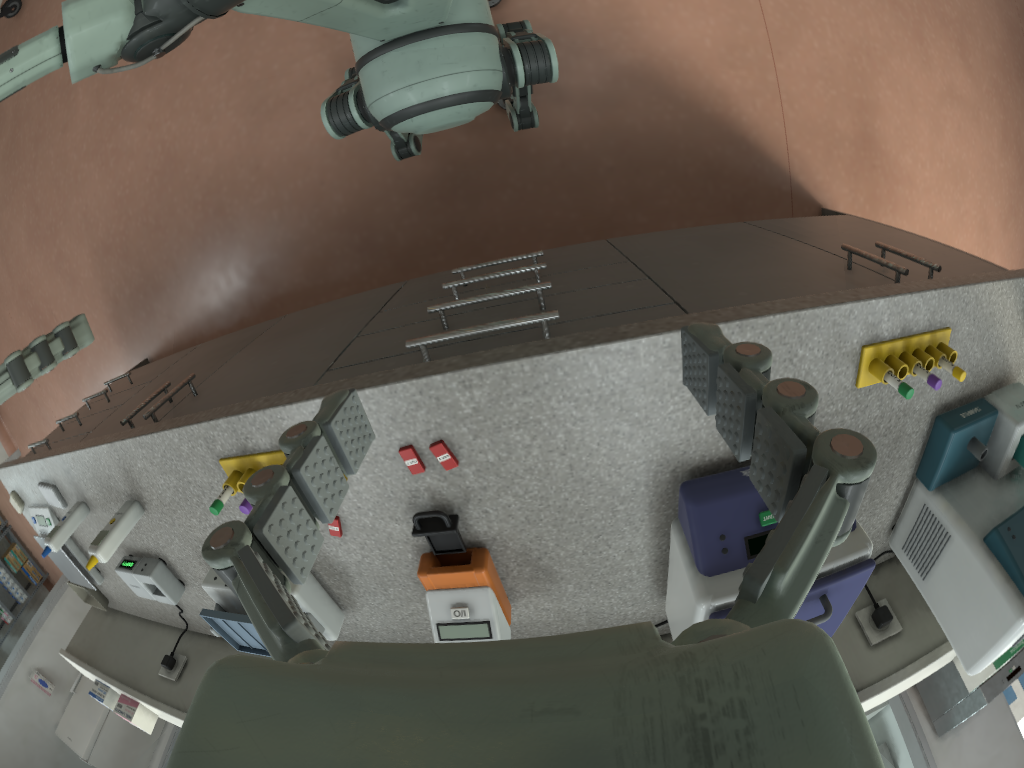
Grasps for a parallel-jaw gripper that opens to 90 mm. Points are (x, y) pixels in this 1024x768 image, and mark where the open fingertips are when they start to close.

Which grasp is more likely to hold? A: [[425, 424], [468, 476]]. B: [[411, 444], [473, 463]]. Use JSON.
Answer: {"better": "A", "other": "blocked"}

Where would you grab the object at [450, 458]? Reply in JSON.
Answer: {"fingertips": [[429, 459], [459, 447]]}

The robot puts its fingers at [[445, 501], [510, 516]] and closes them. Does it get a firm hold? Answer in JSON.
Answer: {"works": false, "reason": "finger_hits_object"}

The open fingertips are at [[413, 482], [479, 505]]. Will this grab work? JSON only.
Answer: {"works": false, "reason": "slips"}

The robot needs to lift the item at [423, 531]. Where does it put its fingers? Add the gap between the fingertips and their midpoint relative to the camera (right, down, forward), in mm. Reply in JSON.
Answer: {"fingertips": [[405, 506], [469, 519]], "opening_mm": 83, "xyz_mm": [-94, 164, 527]}

